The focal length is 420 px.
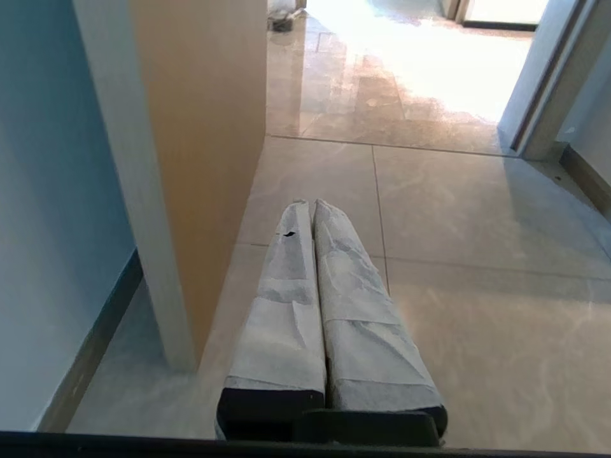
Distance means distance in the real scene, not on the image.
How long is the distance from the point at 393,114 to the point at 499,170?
0.519m

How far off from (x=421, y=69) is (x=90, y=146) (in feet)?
6.604

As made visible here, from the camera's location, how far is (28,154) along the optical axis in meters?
0.567

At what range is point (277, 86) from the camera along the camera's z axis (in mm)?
1988

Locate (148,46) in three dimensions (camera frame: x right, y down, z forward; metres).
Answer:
(-0.172, -0.200, 0.441)

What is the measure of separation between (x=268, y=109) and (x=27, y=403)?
4.737 ft

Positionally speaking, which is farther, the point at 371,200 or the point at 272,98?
the point at 272,98

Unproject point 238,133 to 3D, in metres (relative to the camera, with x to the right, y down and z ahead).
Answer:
(-0.170, -0.238, 1.024)

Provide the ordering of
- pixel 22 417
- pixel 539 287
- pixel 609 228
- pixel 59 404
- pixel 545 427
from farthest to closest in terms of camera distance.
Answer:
pixel 609 228
pixel 539 287
pixel 545 427
pixel 59 404
pixel 22 417

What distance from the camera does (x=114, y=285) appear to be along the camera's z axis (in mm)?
878

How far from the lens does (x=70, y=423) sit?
0.708 metres

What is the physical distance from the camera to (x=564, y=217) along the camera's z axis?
4.370ft

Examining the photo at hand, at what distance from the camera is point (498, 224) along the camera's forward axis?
127.6cm

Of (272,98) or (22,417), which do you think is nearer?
(22,417)

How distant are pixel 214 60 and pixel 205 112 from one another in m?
0.107

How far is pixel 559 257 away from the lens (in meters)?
1.185

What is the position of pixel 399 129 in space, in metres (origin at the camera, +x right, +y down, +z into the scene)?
(0.376, -0.404, 1.722)

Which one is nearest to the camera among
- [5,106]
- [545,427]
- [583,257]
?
[5,106]

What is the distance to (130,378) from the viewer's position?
78.9cm

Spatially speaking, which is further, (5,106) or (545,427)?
(545,427)

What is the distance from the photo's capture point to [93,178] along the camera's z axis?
75.8 centimetres

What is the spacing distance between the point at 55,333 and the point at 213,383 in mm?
305

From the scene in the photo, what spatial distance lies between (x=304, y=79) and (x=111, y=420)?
1788mm
